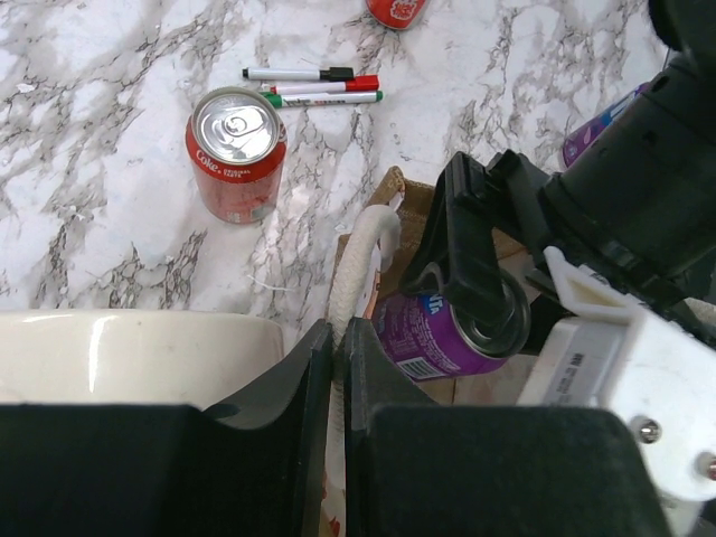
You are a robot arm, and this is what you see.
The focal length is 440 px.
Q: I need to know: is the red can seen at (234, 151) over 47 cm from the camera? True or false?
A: False
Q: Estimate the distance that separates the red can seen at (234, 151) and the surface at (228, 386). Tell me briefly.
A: Straight line: 17.1 cm.
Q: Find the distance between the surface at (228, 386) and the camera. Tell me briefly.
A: Estimated at 15.0 cm.
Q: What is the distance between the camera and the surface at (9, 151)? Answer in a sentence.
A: The camera is 34.4 cm from the surface at (9, 151).
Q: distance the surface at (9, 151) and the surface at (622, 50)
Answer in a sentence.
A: It comes to 65.3 cm.
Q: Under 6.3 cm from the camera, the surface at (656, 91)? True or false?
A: False
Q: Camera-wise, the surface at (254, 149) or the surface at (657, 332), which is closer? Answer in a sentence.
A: It looks like the surface at (657, 332) is nearer.
